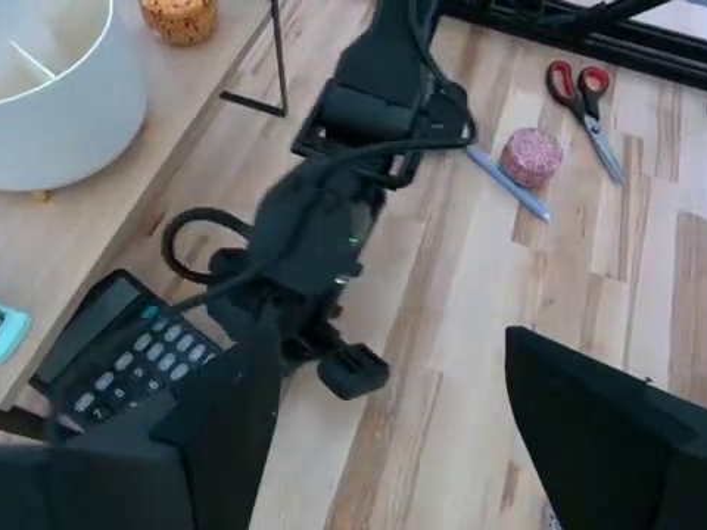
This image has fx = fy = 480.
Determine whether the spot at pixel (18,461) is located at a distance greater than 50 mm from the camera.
No
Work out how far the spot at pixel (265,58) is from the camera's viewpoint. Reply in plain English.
The scene depth at the spot at pixel (265,58) is 635 mm.
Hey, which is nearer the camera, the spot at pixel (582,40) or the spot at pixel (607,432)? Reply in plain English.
Weighing the spot at pixel (582,40) against the spot at pixel (607,432) for camera distance, the nearer is the spot at pixel (607,432).
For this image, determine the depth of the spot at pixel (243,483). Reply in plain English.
The scene depth at the spot at pixel (243,483) is 81 mm.
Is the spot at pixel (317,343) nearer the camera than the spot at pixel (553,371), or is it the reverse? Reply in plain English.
Between the spot at pixel (317,343) and the spot at pixel (553,371), the one more in the foreground is the spot at pixel (553,371).
